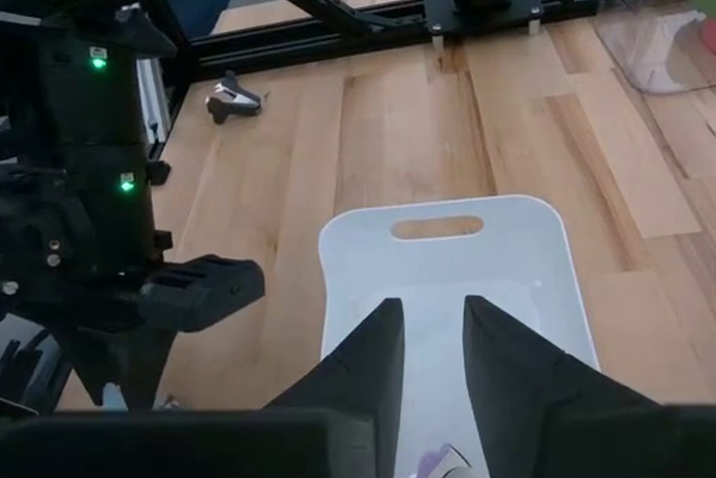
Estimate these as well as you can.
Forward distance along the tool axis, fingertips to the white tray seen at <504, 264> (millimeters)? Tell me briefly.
Something like 171 millimetres.
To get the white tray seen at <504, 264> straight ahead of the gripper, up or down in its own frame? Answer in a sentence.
It's down.
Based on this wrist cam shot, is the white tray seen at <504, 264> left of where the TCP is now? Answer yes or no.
No.
